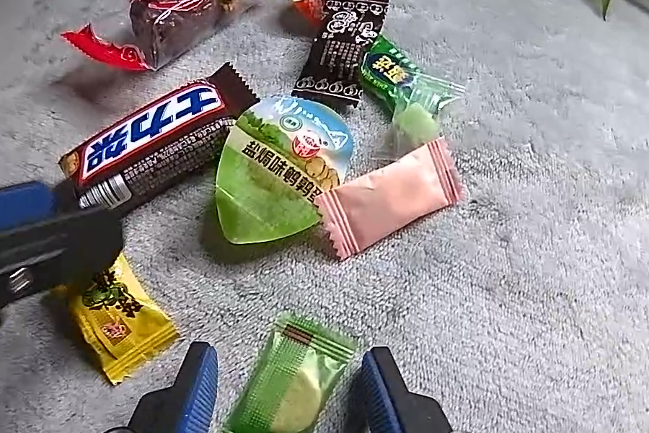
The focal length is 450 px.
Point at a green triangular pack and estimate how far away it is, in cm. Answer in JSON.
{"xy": [274, 178], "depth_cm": 13.4}
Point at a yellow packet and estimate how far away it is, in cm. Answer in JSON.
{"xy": [119, 319], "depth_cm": 12.9}
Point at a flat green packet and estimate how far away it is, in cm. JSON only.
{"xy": [288, 398], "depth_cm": 12.4}
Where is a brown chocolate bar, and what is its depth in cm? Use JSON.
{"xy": [159, 142], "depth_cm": 14.2}
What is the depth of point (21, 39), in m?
0.210
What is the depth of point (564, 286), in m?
0.129
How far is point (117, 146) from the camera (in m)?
0.142
